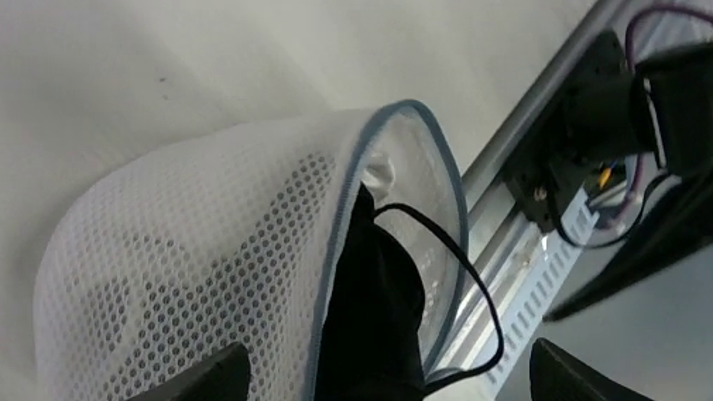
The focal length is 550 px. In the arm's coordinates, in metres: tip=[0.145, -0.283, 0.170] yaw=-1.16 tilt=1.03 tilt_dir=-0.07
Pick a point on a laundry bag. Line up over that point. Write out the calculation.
Laundry bag: at (202, 249)
Where the gripper would land: (318, 341)
Offset right in the image ≈ -0.024 m
Offset up in the image ≈ 0.031 m
Image right, in the arm's axes = (cos(yaw), sin(yaw)) = (cos(-1.16), sin(-1.16)) = (0.399, -0.917)
Image up, in the arm's axes = (-sin(yaw), cos(yaw)) = (0.917, 0.399)
Move = offset right × image right + offset up × image up = -0.024 × (0.399, -0.917) + 0.031 × (0.917, 0.399) = (0.019, 0.034) m
Goal = tip + move = (0.145, -0.283) + (0.019, 0.034) = (0.164, -0.249) m
Length of the move = √(0.019² + 0.034²) = 0.039 m
Lined up already (within 0.02 m)? 0.039 ≥ 0.02, so no
